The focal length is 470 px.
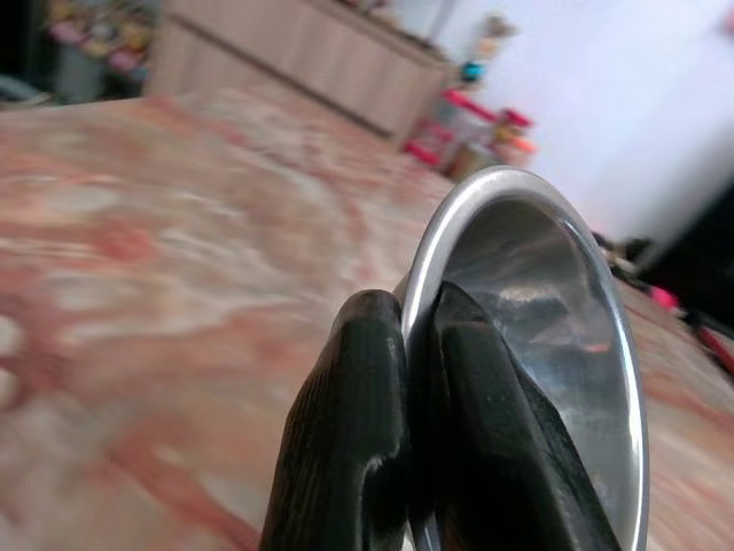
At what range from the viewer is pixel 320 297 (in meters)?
0.356

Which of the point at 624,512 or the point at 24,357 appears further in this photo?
the point at 24,357

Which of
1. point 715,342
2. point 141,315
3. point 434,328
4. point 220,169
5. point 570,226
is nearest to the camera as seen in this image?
point 434,328

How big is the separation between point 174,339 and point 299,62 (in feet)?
2.760

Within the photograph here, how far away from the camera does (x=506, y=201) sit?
120 millimetres

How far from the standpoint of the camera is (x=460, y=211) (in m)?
0.099

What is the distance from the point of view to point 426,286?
0.086 meters

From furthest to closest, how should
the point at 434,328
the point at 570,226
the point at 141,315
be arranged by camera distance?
the point at 141,315
the point at 570,226
the point at 434,328

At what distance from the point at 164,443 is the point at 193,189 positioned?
0.818ft

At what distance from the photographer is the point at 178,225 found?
0.345 metres

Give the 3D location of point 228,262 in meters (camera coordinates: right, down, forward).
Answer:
(-0.103, -0.009, 0.337)

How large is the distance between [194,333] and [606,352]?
0.689 ft

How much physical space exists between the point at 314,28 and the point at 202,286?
0.785 m

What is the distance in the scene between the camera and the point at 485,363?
0.066 meters

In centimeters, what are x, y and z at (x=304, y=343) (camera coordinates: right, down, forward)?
(-4.4, 4.5, 30.5)

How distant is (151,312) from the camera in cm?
26.4

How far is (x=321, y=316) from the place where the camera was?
0.338 meters

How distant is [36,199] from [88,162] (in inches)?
2.85

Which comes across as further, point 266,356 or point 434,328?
point 266,356

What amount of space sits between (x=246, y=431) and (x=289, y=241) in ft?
0.670

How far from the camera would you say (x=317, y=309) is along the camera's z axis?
0.343 meters

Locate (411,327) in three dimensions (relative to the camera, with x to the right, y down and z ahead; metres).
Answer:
(0.007, 0.009, 0.082)

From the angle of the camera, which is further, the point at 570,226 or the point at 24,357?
the point at 24,357
